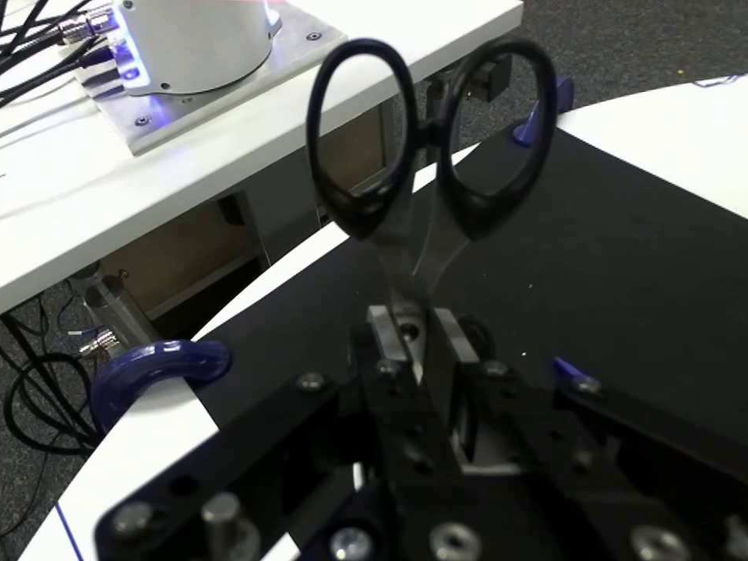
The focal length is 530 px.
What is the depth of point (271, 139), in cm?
48.5
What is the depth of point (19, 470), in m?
1.147
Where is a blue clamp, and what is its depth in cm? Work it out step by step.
Location: (160, 361)
Edge pixels: (90, 404), (218, 342)
Size in pixels = sqrt((218 - 90)^2 + (404 - 342)^2) = 142 px
Physical size ≈ 9.4 cm
Depth = focal length * physical size / size in pixels = 530 * 9.4 / 142 = 35.1 cm
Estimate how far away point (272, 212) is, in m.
0.606
